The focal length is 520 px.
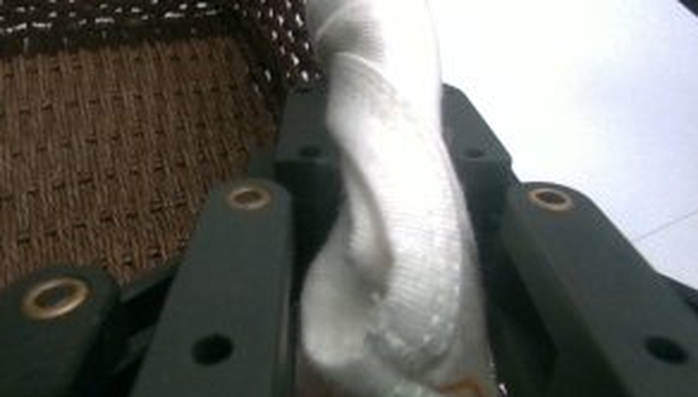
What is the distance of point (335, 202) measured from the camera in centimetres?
9.0

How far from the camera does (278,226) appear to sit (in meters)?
0.07

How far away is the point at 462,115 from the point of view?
10.6 cm

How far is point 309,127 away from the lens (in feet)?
0.32

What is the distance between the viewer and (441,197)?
3.02 inches

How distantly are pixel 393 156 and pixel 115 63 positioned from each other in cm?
28.3

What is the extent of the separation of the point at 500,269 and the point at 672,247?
1.145ft

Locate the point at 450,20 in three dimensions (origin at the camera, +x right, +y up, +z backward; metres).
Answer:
(0.091, 0.161, -0.464)

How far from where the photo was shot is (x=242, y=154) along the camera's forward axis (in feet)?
0.97

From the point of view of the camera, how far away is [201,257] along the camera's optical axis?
0.07 meters

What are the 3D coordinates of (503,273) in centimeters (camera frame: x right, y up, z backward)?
(2.5, -1.2, -8.5)

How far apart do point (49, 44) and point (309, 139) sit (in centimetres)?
27.9

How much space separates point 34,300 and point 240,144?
243 mm

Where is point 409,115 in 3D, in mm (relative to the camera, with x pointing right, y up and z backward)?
(10, 13, -82)

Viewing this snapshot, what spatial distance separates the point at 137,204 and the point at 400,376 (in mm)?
217

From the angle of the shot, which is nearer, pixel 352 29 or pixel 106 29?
pixel 352 29

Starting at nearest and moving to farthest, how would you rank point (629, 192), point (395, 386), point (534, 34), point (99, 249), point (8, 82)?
point (395, 386)
point (99, 249)
point (8, 82)
point (629, 192)
point (534, 34)

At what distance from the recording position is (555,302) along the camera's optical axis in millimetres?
65

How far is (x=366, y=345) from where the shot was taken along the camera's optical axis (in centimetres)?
7.1

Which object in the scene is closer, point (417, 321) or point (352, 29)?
point (417, 321)

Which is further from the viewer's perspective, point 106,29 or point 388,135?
point 106,29

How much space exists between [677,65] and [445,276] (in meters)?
0.60

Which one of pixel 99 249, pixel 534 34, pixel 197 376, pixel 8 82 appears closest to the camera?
pixel 197 376
